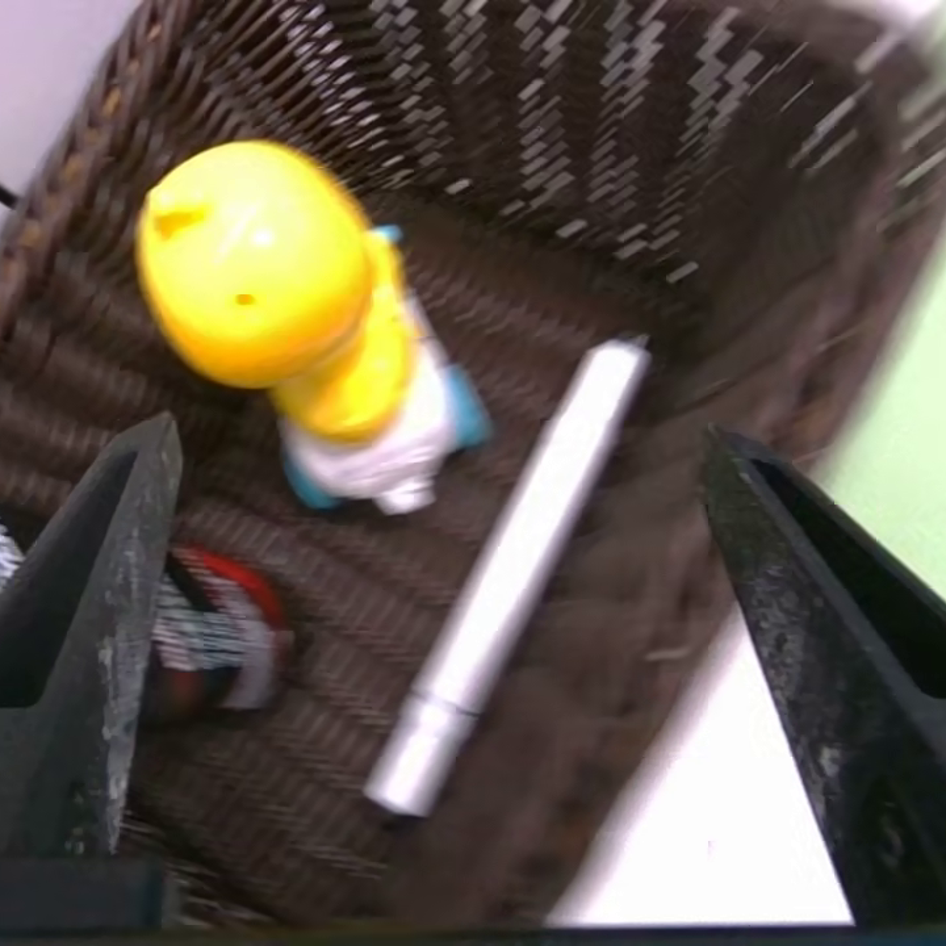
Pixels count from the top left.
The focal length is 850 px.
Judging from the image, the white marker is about 16.3 centimeters long.
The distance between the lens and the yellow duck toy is 17.6 centimeters.
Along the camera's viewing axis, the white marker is 26.1 centimeters out.
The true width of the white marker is 2.2 centimeters.
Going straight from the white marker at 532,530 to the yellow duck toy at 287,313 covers 11.9 centimeters.
